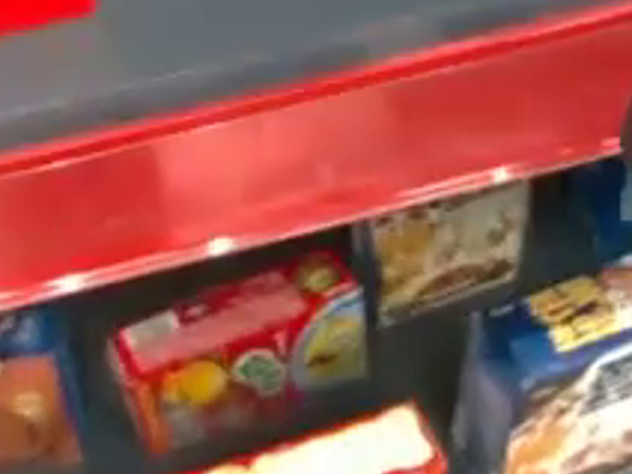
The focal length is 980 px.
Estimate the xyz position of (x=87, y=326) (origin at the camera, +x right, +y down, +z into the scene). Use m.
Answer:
(-0.121, 0.047, 0.511)

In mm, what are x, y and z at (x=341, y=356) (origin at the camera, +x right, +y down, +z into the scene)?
(11, 59, 507)

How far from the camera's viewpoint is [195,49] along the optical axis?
22.0 centimetres

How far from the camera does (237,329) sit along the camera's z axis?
0.475 metres

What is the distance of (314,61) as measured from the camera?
0.222 m

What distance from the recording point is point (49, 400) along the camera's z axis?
1.541ft

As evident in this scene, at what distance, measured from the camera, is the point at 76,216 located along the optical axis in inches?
8.40

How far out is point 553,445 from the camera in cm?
44.2

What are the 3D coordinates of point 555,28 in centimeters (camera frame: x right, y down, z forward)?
(5.5, -4.9, 23.4)

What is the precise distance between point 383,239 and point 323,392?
0.276ft

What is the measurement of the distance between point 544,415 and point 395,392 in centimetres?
11.0

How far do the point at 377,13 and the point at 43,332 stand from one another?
291 mm

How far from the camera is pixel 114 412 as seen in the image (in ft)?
1.646

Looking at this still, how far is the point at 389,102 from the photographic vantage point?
0.744 feet

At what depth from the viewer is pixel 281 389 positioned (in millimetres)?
502

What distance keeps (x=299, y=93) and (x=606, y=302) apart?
23.8 cm

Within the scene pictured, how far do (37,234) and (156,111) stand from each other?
0.125 feet
